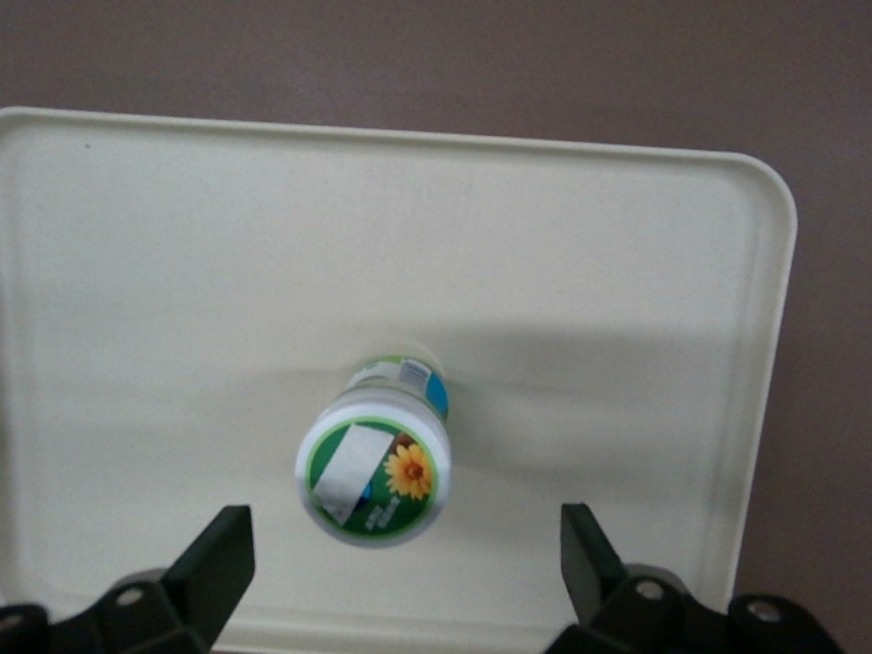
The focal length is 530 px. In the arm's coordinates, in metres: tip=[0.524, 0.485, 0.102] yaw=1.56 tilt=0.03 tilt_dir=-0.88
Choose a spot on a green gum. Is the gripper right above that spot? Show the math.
Green gum: pixel (375, 466)
Where the gripper would land: (416, 470)
Gap right in the image ≈ -0.014 m
Gap up in the image ≈ 0.002 m
Image right, in the arm's axes = (cos(yaw), sin(yaw)) = (cos(1.56), sin(1.56)) = (0.011, 1.000)
Image up, in the arm's axes = (-sin(yaw), cos(yaw)) = (-1.000, 0.011)
Move = gap right × image right + gap up × image up = -0.014 × (0.011, 1.000) + 0.002 × (-1.000, 0.011) = (-0.002, -0.014) m
Target = tip + move = (0.524, 0.485) + (-0.002, -0.014) = (0.522, 0.471) m
Length of the move = √((-0.002)² + (-0.014)²) = 0.014 m
Lined up (within 0.02 m)? 0.014 < 0.02, so yes
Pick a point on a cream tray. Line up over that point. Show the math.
Cream tray: pixel (164, 245)
Where the gripper would land: (416, 470)
Gap right in the image ≈ -0.127 m
Gap up in the image ≈ 0.080 m
Image right, in the arm's axes = (cos(yaw), sin(yaw)) = (cos(1.56), sin(1.56)) = (0.011, 1.000)
Image up, in the arm's axes = (-sin(yaw), cos(yaw)) = (-1.000, 0.011)
Move = gap right × image right + gap up × image up = -0.127 × (0.011, 1.000) + 0.080 × (-1.000, 0.011) = (-0.081, -0.126) m
Target = tip + move = (0.524, 0.485) + (-0.081, -0.126) = (0.443, 0.359) m
Length of the move = √((-0.081)² + (-0.126)²) = 0.150 m
Lined up before moving (within 0.02 m)? 0.150 ≥ 0.02, so no
